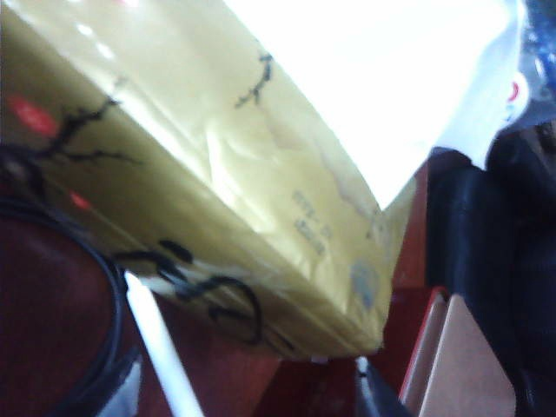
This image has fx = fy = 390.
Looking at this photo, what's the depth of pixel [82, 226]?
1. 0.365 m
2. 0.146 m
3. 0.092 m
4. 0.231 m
2.
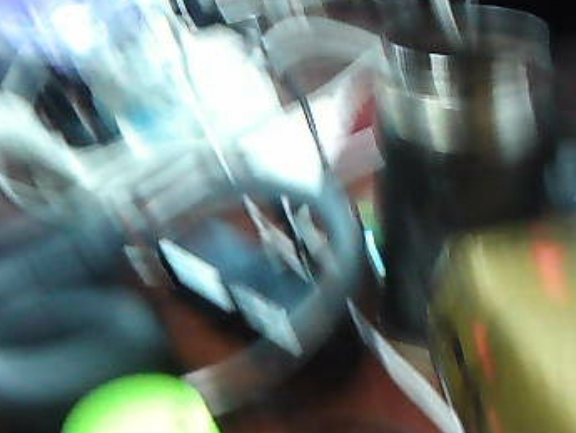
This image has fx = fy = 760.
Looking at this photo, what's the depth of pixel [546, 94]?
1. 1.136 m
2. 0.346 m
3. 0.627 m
2.
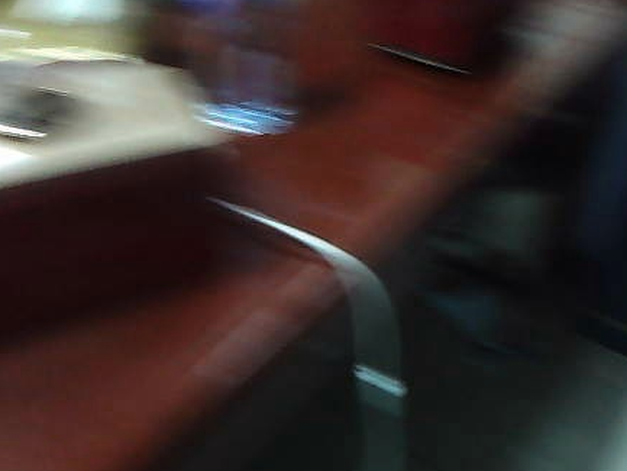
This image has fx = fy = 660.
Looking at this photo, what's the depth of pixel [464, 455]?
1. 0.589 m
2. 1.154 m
2.
